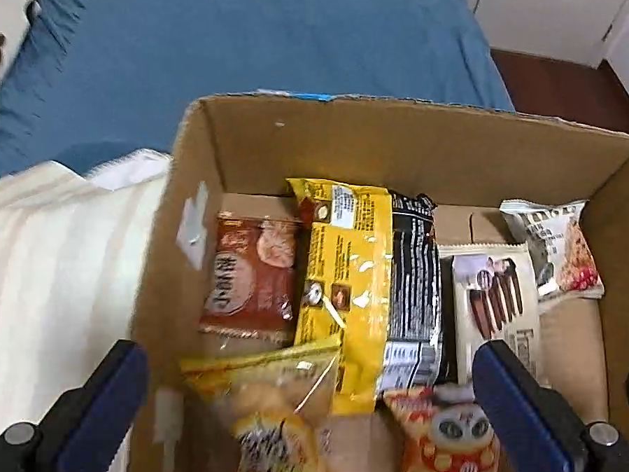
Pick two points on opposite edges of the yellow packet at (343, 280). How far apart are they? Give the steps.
Real span ≈ 15.6 cm
Edge pixels: (339, 182), (350, 414)
Span in pixels = √((350 − 339)² + (414 − 182)²) = 232 px
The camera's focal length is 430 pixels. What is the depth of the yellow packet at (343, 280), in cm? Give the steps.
Distance from the camera = focal length × real span ÷ span in pixels = 430 × 15.6 ÷ 232 = 28.9 cm
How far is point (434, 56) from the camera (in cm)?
93.2
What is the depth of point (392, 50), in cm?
94.1
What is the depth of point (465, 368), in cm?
25.7
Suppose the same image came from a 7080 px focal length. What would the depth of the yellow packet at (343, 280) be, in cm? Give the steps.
Distance from the camera = focal length × real span ÷ span in pixels = 7080 × 15.6 ÷ 232 = 476.1 cm
